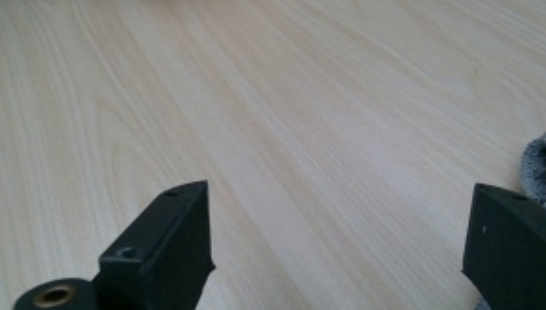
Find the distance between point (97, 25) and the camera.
That's 301 mm.

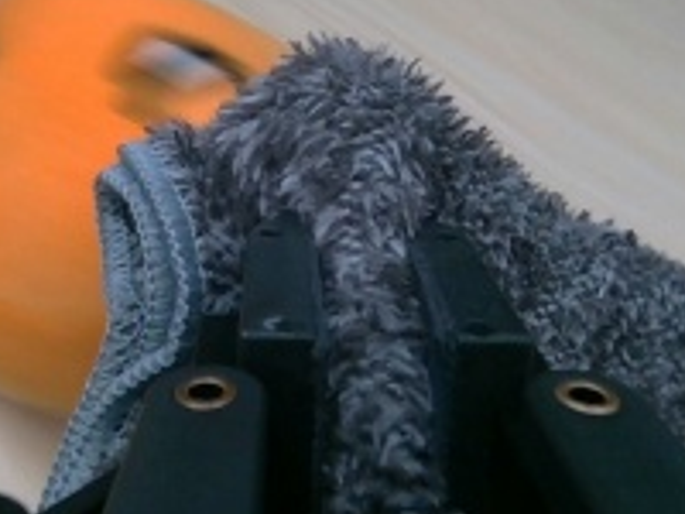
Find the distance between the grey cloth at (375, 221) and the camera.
That's 96 mm.

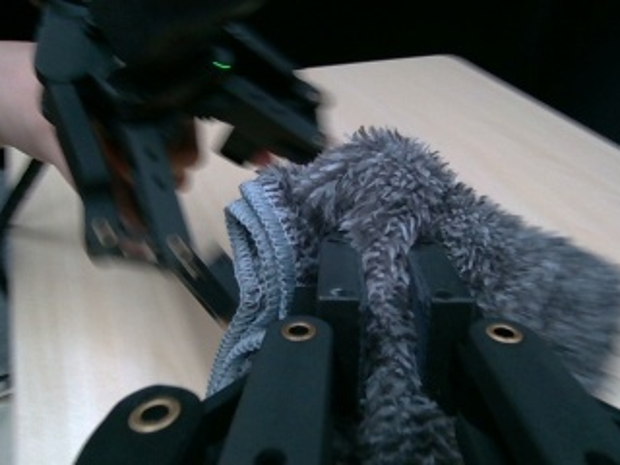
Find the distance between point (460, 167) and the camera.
That's 416 mm.

